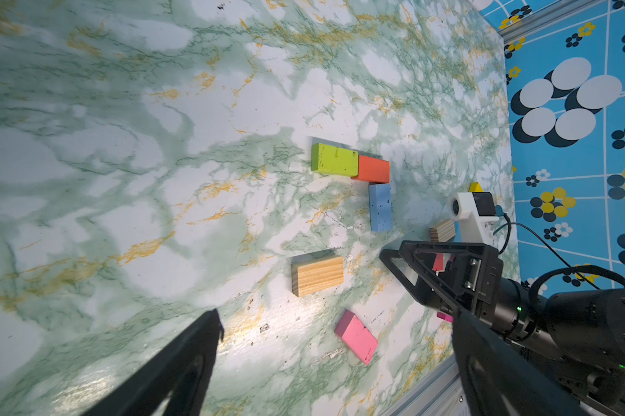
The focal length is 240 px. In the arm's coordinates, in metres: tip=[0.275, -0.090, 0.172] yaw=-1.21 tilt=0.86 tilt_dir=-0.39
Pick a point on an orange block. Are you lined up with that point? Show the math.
Orange block: at (374, 169)
Going straight down, the gripper lands at: (222, 265)
Error right in the image ~ 0.181 m
Error up in the image ~ 0.100 m
Image right, in the arm's axes = (cos(yaw), sin(yaw)) = (cos(-1.21), sin(-1.21)) = (0.353, -0.936)
Image up, in the arm's axes = (-sin(yaw), cos(yaw)) = (0.936, 0.353)
Move = error right * image right + error up * image up = 0.181 * (0.353, -0.936) + 0.100 * (0.936, 0.353) = (0.157, -0.134) m
Target = tip + move = (0.275, -0.090) + (0.157, -0.134) = (0.432, -0.224) m
Length of the move = sqrt(0.157**2 + (-0.134)**2) = 0.206 m
Lined up (within 0.02 m)? 0.206 >= 0.02, so no
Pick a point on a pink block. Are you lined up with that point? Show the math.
Pink block: at (357, 337)
Going straight down, the gripper lands at: (222, 265)
Error right in the image ~ 0.154 m
Error up in the image ~ -0.094 m
Image right, in the arm's axes = (cos(yaw), sin(yaw)) = (cos(-1.21), sin(-1.21)) = (0.353, -0.936)
Image up, in the arm's axes = (-sin(yaw), cos(yaw)) = (0.936, 0.353)
Move = error right * image right + error up * image up = 0.154 * (0.353, -0.936) + (-0.094) * (0.936, 0.353) = (-0.034, -0.177) m
Target = tip + move = (0.275, -0.090) + (-0.034, -0.177) = (0.241, -0.267) m
Length of the move = sqrt((-0.034)**2 + (-0.177)**2) = 0.180 m
Lined up (within 0.02 m)? 0.180 >= 0.02, so no
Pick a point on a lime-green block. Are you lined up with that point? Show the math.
Lime-green block: at (333, 160)
Going straight down, the gripper lands at: (222, 265)
Error right in the image ~ 0.112 m
Error up in the image ~ 0.102 m
Image right, in the arm's axes = (cos(yaw), sin(yaw)) = (cos(-1.21), sin(-1.21)) = (0.353, -0.936)
Image up, in the arm's axes = (-sin(yaw), cos(yaw)) = (0.936, 0.353)
Move = error right * image right + error up * image up = 0.112 * (0.353, -0.936) + 0.102 * (0.936, 0.353) = (0.135, -0.069) m
Target = tip + move = (0.275, -0.090) + (0.135, -0.069) = (0.410, -0.159) m
Length of the move = sqrt(0.135**2 + (-0.069)**2) = 0.152 m
Lined up (within 0.02 m)? 0.152 >= 0.02, so no
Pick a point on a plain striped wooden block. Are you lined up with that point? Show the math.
Plain striped wooden block: at (318, 274)
Going straight down, the gripper lands at: (222, 265)
Error right in the image ~ 0.097 m
Error up in the image ~ -0.018 m
Image right, in the arm's axes = (cos(yaw), sin(yaw)) = (cos(-1.21), sin(-1.21)) = (0.353, -0.936)
Image up, in the arm's axes = (-sin(yaw), cos(yaw)) = (0.936, 0.353)
Move = error right * image right + error up * image up = 0.097 * (0.353, -0.936) + (-0.018) * (0.936, 0.353) = (0.017, -0.097) m
Target = tip + move = (0.275, -0.090) + (0.017, -0.097) = (0.292, -0.187) m
Length of the move = sqrt(0.017**2 + (-0.097)**2) = 0.098 m
Lined up (within 0.02 m)? 0.098 >= 0.02, so no
